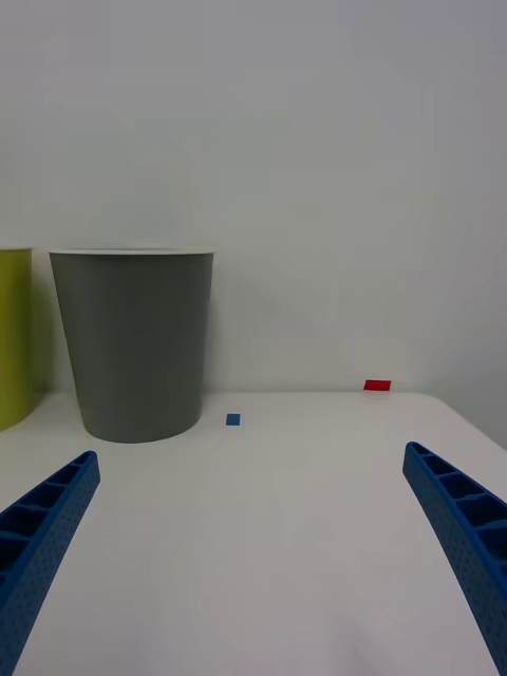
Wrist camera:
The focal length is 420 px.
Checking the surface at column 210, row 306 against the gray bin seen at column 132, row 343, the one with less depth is the gray bin seen at column 132, row 343.
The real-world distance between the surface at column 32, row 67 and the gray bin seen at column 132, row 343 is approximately 403 millimetres.
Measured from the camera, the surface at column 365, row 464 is 473 millimetres away.
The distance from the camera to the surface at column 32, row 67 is 541 millimetres.
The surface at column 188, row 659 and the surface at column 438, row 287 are 599 millimetres apart.
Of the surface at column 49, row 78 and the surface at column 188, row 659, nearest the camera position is the surface at column 188, row 659.
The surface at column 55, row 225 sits 601 millimetres from the camera.
